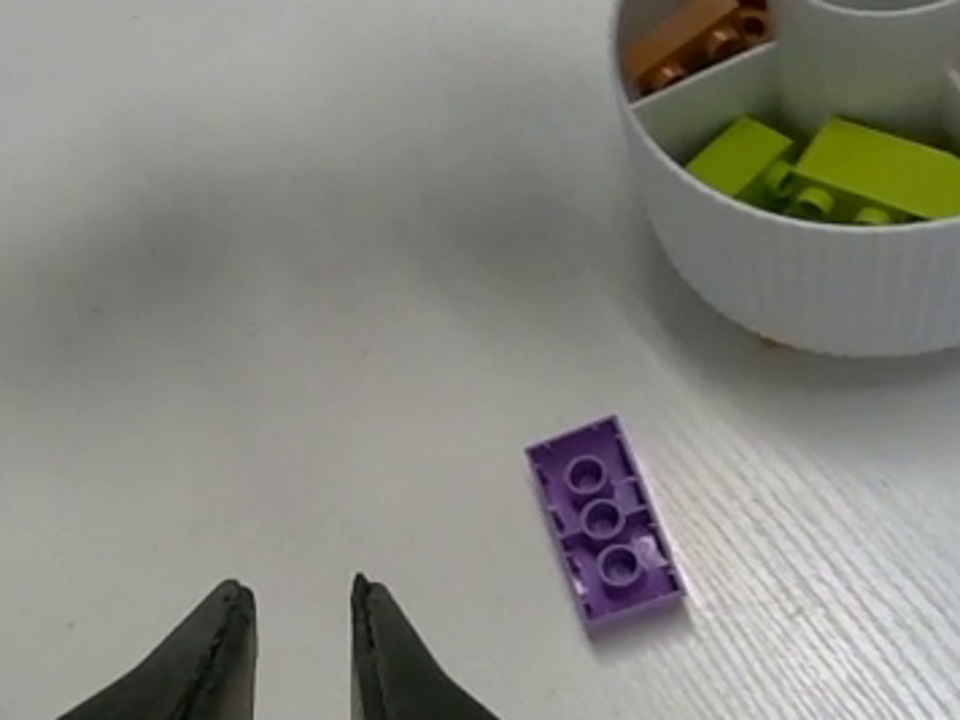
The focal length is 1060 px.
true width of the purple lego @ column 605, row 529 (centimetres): 3.1
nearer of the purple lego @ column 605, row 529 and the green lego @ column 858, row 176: green lego
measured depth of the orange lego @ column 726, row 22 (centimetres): 31.0
